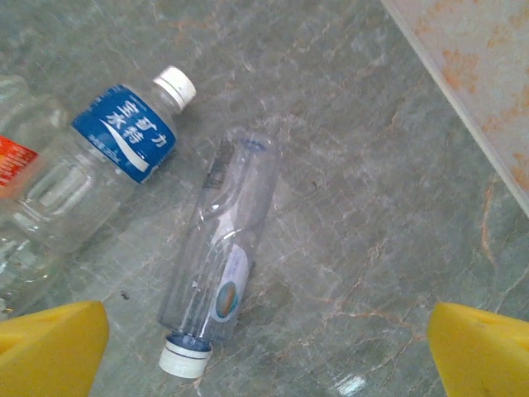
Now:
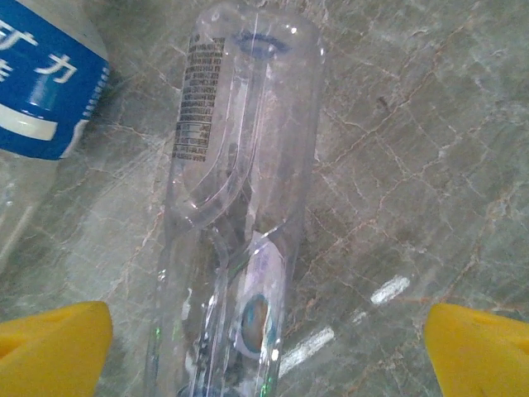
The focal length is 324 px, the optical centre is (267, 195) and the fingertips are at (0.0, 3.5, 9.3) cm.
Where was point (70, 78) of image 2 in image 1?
[162, 145]
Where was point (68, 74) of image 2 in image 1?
[162, 144]
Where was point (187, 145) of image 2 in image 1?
[212, 182]
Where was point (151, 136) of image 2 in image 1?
[186, 182]
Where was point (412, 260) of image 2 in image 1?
[324, 275]
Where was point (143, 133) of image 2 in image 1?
[181, 180]
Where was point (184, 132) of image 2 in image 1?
[212, 176]
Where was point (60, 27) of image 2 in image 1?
[166, 124]
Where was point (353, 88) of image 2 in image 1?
[299, 175]
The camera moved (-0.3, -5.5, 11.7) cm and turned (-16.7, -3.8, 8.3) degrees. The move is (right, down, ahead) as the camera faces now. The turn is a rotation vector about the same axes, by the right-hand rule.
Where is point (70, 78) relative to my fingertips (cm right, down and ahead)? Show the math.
Match in image 1: (162, 145)
Lens distortion: small
Without the rotation = (162, 145) rotated by (16.7, 3.8, -8.3) degrees = (164, 59)
Disparity in x = 164 - 70 = 94 px
Pixels from centre = 164 - 267 = -103 px
Depth = (focal length × move right - pixels from centre × move ahead) / disparity = (324 × (-0.3) - (-103) × 11.7) / 94 = (-97.2 - (-1205.1)) / 94 = 1107.9 / 94 = 11.8 cm
Right of the camera = (x - centre x) × depth / focal length = (70 - 267) × 11.8 / 324 = -7.2 cm
Down from the camera = (y - centre y) × depth / focal length = (78 - 195) × 11.8 / 324 = -4.3 cm
Offset = (right, down, depth) - fingertips = (-7.2, -4.3, 11.8) - (0.0, 3.5, 9.3) = (-7.2, -7.8, 2.5) cm
If I closed now, would that point be between the fingertips? no
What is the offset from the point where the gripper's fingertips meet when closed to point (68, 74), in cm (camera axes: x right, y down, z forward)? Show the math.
Match in image 1: (162, 144)
Lens distortion: small
Without the rotation = (162, 144) rotated by (16.7, 3.8, -8.3) degrees = (164, 58)
Disparity in x = 164 - 68 = 96 px
Pixels from centre = 164 - 267 = -103 px
Depth = (focal length × move right - pixels from centre × move ahead) / disparity = (324 × (-0.3) - (-103) × 11.7) / 96 = (-97.2 - (-1205.1)) / 96 = 1107.9 / 96 = 11.5 cm
Right of the camera = (x - centre x) × depth / focal length = (68 - 267) × 11.5 / 324 = -7.1 cm
Down from the camera = (y - centre y) × depth / focal length = (74 - 195) × 11.5 / 324 = -4.3 cm
Offset = (right, down, depth) - fingertips = (-7.1, -4.3, 11.5) - (0.0, 3.5, 9.3) = (-7.1, -7.8, 2.2) cm
If I closed now, would that point be between the fingertips? no
